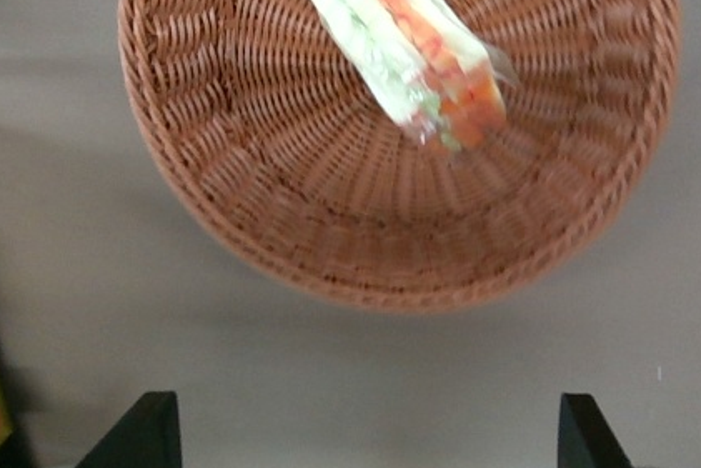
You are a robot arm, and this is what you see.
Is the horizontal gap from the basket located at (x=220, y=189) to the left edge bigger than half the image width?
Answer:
no
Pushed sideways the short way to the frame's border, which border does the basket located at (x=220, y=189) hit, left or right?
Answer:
left
